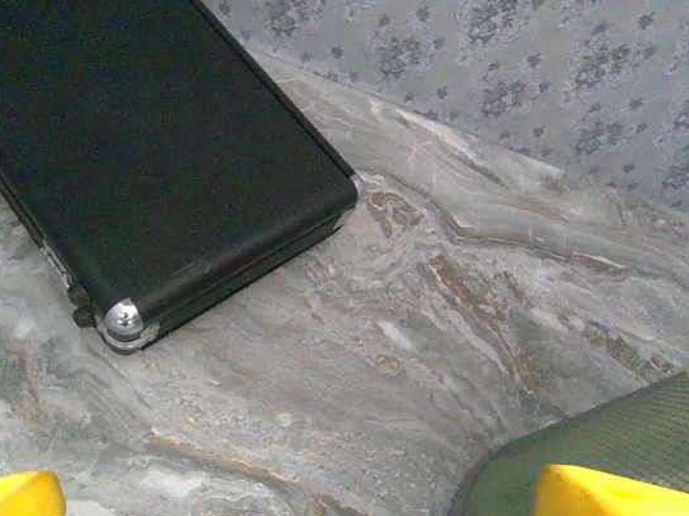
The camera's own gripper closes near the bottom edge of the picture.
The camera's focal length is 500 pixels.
The black case at [117, 141] is the target. How far do I shift sideways and vertically to align? Tell me briefly.
Roughly 11.4 cm left and 3.0 cm up.
fingertips to the black case at [117, 141], forward component along the gripper's axis only? Tell me briefly.
Around 26.3 cm to go.
